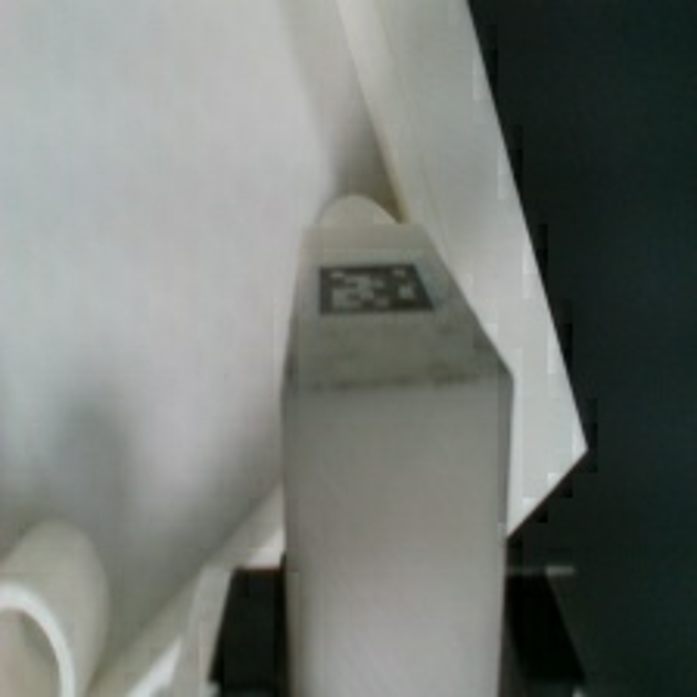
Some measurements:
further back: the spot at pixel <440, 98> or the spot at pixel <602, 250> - The spot at pixel <602, 250>.
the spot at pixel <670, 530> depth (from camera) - 176 millimeters.
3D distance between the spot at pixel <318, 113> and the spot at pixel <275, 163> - 16 millimeters.
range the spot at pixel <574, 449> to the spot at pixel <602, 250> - 45 millimeters.
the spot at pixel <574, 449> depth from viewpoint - 140 millimeters.
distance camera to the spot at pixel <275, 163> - 151 millimeters.
